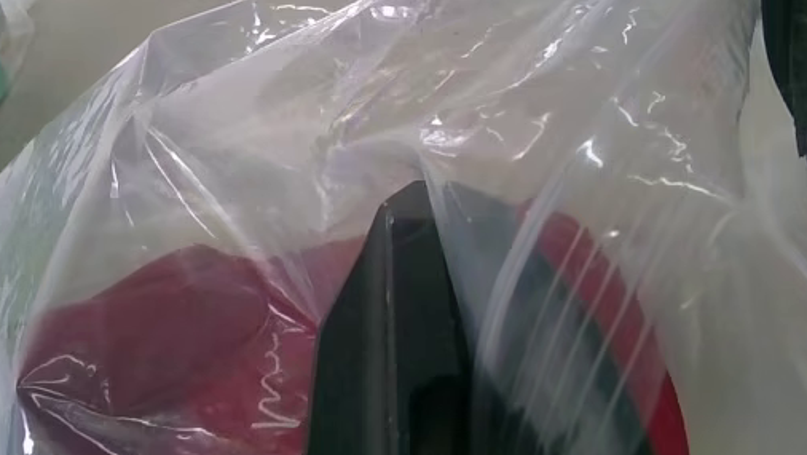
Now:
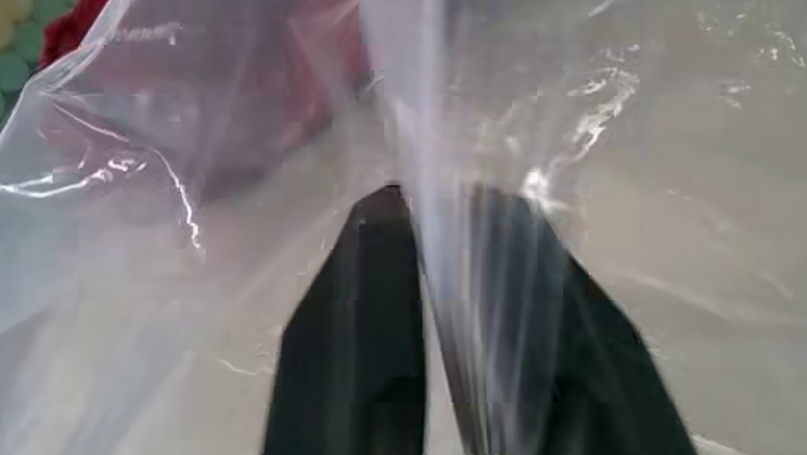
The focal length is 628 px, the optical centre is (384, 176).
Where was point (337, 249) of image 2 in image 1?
on the gripper
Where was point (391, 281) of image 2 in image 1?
on the gripper
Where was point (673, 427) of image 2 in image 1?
on the gripper
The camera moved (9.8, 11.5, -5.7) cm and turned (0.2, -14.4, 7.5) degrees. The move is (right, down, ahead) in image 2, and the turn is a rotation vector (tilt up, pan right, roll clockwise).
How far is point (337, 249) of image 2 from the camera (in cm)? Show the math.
Same point in image 1: it moves with the camera, so can't triangulate
Estimated depth ~ 7.1 cm
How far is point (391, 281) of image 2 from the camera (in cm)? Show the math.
Same point in image 1: it moves with the camera, so can't triangulate
Estimated depth ~ 7.0 cm
